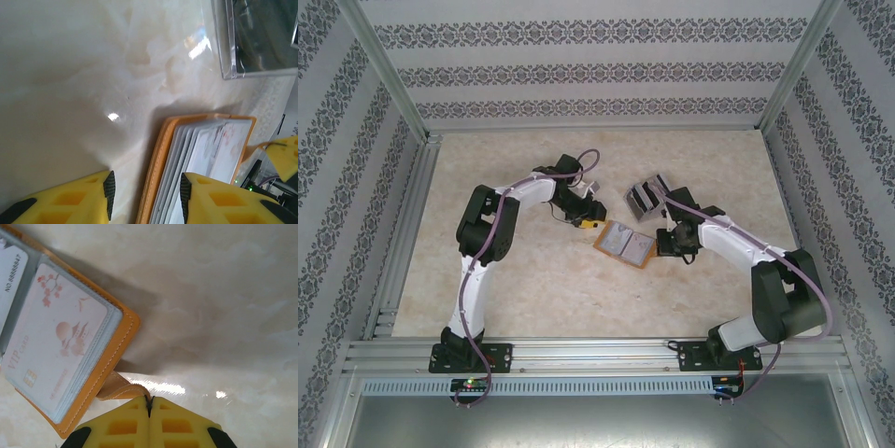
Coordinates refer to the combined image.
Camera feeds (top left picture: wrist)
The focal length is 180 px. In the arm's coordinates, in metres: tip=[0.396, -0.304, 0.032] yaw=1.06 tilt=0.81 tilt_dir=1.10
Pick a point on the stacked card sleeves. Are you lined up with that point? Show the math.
Stacked card sleeves: at (204, 149)
Going straight down, the gripper lands at: (130, 168)
Gap right in the picture: about 0.055 m
Gap up in the picture: about -0.008 m (measured parallel to the ground, though from here the point appears above the landing spot)
Picture right, in the arm's axes = (cos(yaw), sin(yaw)) = (cos(1.06), sin(1.06)) = (0.489, 0.872)
Picture up, in the arm's axes = (-sin(yaw), cos(yaw)) = (-0.872, 0.489)
Move = gap right * picture right + gap up * picture up = 0.055 * (0.489, 0.872) + (-0.008) * (-0.872, 0.489) = (0.034, 0.044) m
Goal = tip + move = (0.396, -0.304) + (0.034, 0.044) = (0.430, -0.260) m
Length of the move = sqrt(0.034^2 + 0.044^2) = 0.056 m
Lined up (within 0.02 m)? 0.056 >= 0.02, so no
